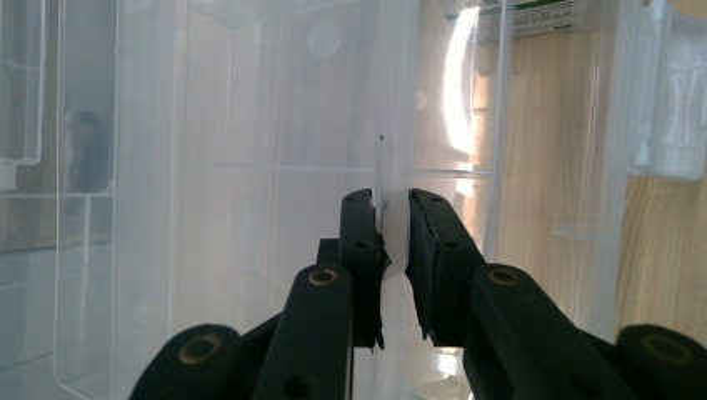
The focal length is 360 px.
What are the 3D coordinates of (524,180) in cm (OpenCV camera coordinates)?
(11.4, -1.3, 24.2)

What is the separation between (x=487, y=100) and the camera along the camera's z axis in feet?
0.805

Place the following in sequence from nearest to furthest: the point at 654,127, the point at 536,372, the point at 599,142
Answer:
the point at 536,372, the point at 654,127, the point at 599,142

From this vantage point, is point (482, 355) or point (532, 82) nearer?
point (482, 355)

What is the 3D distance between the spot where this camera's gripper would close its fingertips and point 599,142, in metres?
0.182

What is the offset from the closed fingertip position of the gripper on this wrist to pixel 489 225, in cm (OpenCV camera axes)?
(8.4, 1.1, 13.6)

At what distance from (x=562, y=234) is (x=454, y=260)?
0.625ft

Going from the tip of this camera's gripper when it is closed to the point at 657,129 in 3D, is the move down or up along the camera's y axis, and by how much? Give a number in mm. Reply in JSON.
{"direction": "up", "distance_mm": 34}

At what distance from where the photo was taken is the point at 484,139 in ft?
0.811

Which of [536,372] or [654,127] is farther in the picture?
[654,127]

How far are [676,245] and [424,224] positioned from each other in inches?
7.96

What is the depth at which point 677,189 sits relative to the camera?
20.2 centimetres

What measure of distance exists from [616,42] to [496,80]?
104 mm

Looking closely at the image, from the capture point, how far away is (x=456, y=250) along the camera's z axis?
0.077m

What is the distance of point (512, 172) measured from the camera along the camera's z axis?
0.805 feet

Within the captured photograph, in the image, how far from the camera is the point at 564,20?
21.9 centimetres

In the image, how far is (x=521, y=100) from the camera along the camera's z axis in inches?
9.55

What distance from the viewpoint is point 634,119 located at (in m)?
0.135

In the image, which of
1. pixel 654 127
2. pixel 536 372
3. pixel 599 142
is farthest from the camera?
pixel 599 142

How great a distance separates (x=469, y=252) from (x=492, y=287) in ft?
0.035

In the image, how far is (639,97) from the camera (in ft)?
0.441

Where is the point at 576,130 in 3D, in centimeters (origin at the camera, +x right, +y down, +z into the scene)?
(14.0, -4.3, 22.7)

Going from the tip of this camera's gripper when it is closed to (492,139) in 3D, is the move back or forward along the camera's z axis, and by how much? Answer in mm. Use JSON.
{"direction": "forward", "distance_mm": 133}

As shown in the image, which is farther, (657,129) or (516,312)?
(657,129)

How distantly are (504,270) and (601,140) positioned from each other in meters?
0.197

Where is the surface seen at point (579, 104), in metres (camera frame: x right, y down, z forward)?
(0.141, -0.060, 0.226)

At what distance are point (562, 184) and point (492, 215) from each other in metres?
0.047
